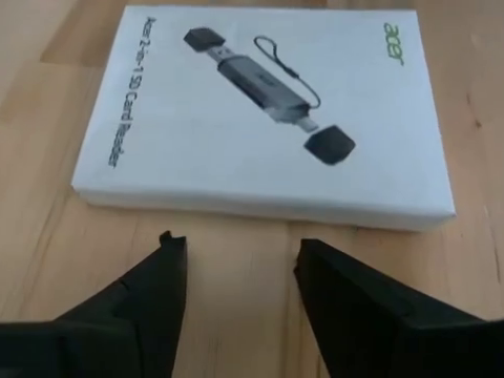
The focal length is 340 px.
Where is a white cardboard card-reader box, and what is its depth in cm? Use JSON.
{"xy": [215, 137], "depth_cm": 10.8}
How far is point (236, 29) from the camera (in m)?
0.127
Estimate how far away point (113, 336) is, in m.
0.048
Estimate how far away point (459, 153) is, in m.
0.116
